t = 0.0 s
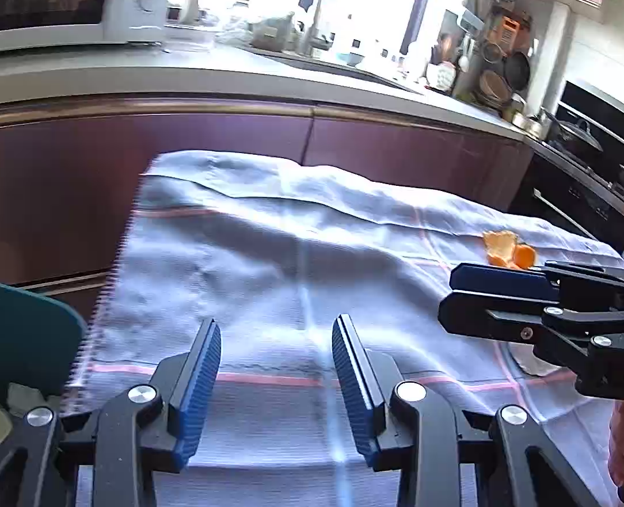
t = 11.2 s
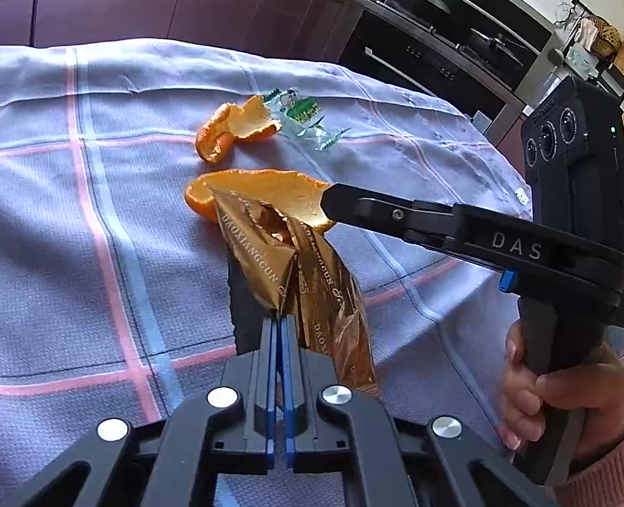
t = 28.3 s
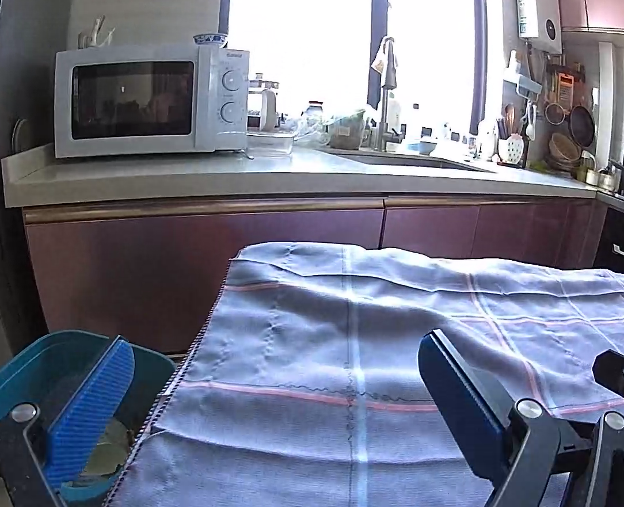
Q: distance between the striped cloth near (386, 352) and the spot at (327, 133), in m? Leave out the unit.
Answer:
1.029
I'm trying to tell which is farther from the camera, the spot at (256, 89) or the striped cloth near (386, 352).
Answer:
spot at (256, 89)
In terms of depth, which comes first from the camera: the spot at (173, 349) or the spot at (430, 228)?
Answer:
spot at (173, 349)
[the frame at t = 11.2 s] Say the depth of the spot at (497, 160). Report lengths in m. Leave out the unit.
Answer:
0.547
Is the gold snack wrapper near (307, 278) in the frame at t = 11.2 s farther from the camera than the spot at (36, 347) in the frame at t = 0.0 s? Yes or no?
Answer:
No.
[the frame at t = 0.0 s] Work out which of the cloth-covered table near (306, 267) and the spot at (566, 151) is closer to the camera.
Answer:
cloth-covered table near (306, 267)
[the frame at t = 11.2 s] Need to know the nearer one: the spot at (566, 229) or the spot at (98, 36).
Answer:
spot at (566, 229)
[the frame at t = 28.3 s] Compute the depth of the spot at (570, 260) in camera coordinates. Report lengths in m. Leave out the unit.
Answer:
1.401
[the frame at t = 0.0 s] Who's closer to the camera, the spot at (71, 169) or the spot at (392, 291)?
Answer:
spot at (392, 291)
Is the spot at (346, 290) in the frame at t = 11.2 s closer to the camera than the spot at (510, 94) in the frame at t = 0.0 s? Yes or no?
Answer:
Yes.
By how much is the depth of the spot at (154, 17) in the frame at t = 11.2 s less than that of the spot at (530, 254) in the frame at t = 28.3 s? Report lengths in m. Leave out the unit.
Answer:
0.569
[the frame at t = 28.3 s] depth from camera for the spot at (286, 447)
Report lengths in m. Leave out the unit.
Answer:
0.195
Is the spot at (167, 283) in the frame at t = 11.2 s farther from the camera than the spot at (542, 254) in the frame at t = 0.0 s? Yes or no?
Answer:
No.
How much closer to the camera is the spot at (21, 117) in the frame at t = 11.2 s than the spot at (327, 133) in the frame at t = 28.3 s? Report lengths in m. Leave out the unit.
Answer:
1.028
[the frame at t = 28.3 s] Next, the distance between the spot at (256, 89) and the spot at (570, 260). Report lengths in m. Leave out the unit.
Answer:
1.598
